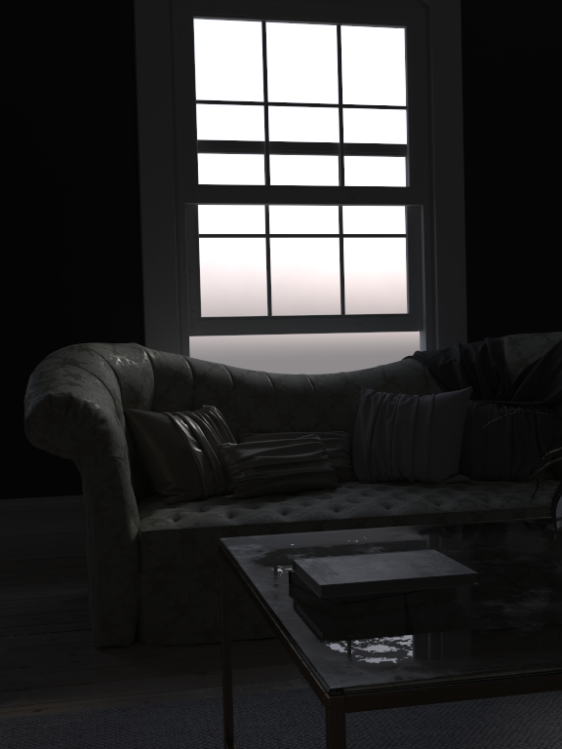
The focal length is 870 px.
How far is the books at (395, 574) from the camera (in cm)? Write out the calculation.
Edges: (300, 579), (471, 569)
Physical span ≈ 33.6 cm
Span in pixels = √((471 - 300)² + (579 - 569)²) = 171 px
Depth = focal length · physical span / span in pixels = 870 · 33.6 / 171 = 170.9 cm
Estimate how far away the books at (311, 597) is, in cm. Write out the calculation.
Edges: (288, 570), (414, 592)
Physical span ≈ 25.9 cm
Span in pixels = √((414 - 288)² + (592 - 570)²) = 128 px
Depth = focal length · physical span / span in pixels = 870 · 25.9 / 128 = 176.0 cm
